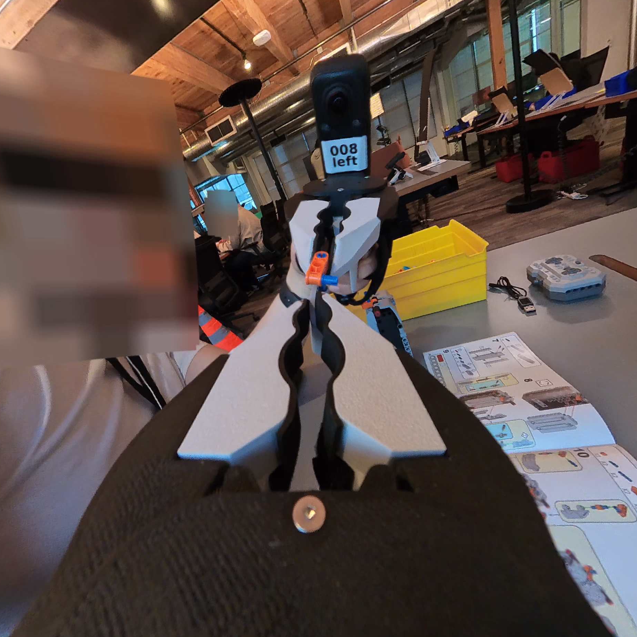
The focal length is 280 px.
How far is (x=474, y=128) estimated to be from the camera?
4.855m

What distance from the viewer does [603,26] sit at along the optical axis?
4.753 meters

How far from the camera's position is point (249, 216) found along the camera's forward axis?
10.988ft

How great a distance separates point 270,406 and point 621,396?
14.26 inches

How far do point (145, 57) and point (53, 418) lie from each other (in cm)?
329.8

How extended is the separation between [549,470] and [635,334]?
0.217 metres

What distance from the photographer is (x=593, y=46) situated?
16.193 feet

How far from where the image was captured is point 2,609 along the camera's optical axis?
20.0 cm

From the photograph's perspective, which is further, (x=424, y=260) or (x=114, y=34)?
(x=114, y=34)

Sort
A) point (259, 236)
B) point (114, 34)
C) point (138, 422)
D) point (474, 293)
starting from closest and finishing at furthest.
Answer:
point (138, 422), point (474, 293), point (114, 34), point (259, 236)

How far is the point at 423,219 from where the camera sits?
126.45 inches

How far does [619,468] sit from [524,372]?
0.397 feet

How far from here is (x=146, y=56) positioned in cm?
231.5

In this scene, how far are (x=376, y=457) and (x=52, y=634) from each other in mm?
59

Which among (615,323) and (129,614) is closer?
(129,614)

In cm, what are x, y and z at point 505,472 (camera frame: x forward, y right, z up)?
(6.1, 4.1, -3.3)

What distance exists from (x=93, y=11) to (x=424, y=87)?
8.863 feet

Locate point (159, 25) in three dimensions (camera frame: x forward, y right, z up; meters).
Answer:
(2.204, -1.268, 2.327)

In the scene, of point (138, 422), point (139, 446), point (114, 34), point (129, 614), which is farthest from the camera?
point (114, 34)

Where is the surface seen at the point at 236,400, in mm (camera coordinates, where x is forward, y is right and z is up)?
(76, -23, -23)

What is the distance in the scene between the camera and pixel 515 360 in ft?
1.146

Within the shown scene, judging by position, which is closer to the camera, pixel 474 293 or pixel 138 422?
pixel 138 422

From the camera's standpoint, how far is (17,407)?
0.823 feet
